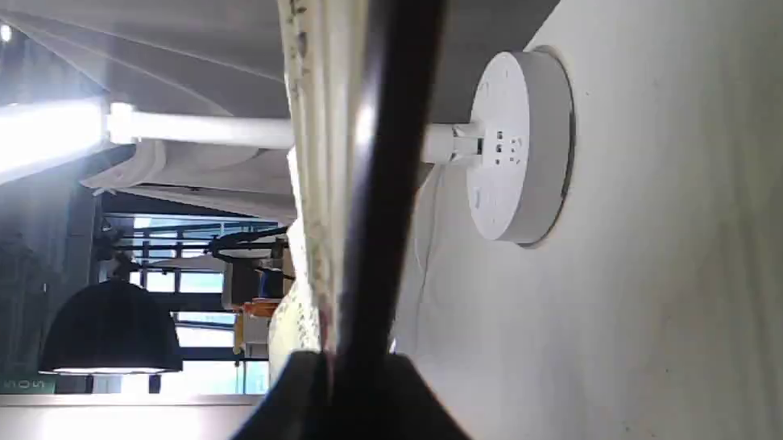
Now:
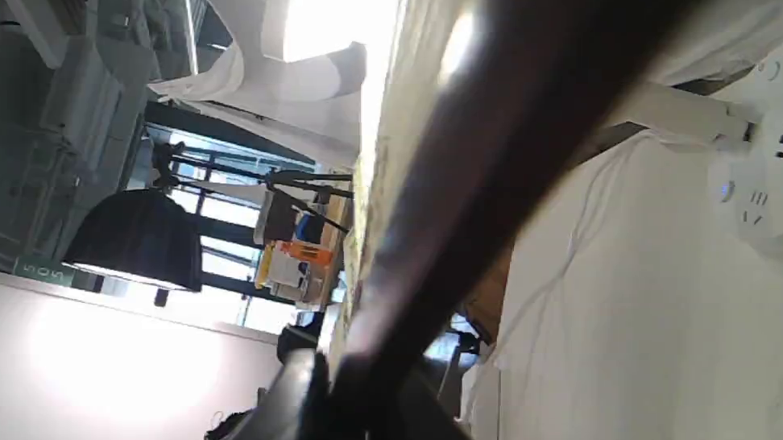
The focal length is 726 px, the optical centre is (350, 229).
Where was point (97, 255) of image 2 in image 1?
[71, 355]
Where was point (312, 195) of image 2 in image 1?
[266, 252]
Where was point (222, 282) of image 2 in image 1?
[206, 354]
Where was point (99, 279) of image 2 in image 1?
[89, 379]
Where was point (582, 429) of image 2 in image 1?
hidden
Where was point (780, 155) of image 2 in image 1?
[497, 162]
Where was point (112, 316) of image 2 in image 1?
[101, 412]
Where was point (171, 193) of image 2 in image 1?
[135, 279]
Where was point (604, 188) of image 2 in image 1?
[436, 205]
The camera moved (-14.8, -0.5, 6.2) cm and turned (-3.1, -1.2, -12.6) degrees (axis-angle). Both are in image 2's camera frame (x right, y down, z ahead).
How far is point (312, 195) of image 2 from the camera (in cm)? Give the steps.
Match in image 1: (266, 252)
Lens distortion: small
With the camera's turn undone = (266, 252) rotated by (3.1, 1.2, 12.6) degrees = (283, 196)
Disparity in x = 283 − 312 = -29 px
Pixels from centre = 283 − 350 = -67 px
Depth = (focal length × move right − pixels from centre × move ahead) ÷ disparity = (726 × (-14.8) − (-67) × 6.2) ÷ (-29) = (-10744.8 − (-415.4)) ÷ (-29) = -10329.4 ÷ (-29) = 356.2 cm
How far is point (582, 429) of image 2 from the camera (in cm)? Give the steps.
Match in image 1: hidden, so can't triangulate
Depth by eye ≈ 72.0 cm
